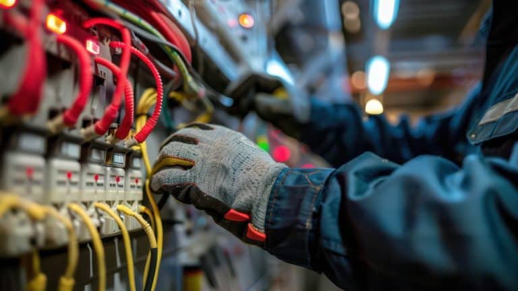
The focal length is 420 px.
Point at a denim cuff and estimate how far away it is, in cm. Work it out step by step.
Pixel: (295, 214)
Opposite edges: (286, 261), (303, 169)
Size in the image = √((303 − 286)² + (261 − 169)²) = 94 px
True size ≈ 10.1 cm
Distance = focal length × true size ÷ size in the image = 420 × 10.1 ÷ 94 = 45.1 cm
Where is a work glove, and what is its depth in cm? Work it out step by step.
Pixel: (218, 177)
Opposite edges: (164, 141), (266, 209)
Size in the image = √((266 − 164)² + (209 − 141)²) = 123 px
True size ≈ 14.1 cm
Distance = focal length × true size ÷ size in the image = 420 × 14.1 ÷ 123 = 48.1 cm
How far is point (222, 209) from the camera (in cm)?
47.6
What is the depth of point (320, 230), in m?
0.440
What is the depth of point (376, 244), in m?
0.402
